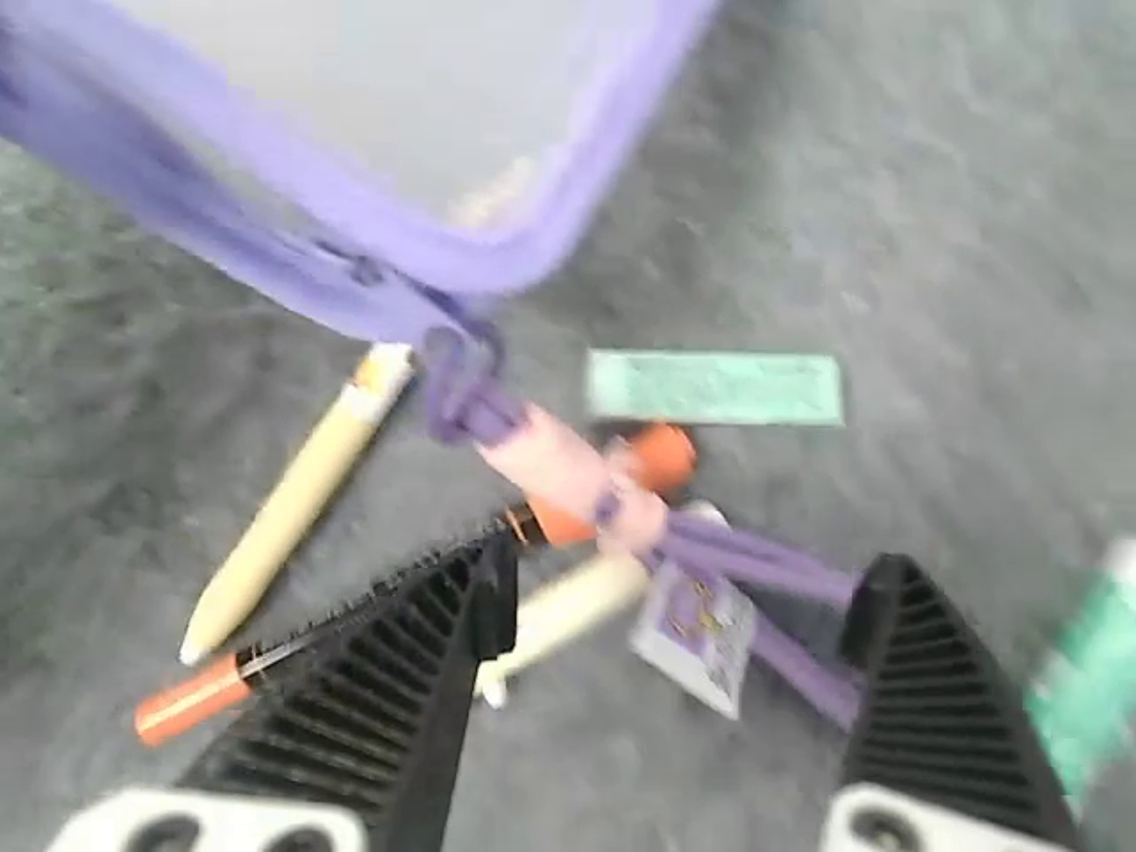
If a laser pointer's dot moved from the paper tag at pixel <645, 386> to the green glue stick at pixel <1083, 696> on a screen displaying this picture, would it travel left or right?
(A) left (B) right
B

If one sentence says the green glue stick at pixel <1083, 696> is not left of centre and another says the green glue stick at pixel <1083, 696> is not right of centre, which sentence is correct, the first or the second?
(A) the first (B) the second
A

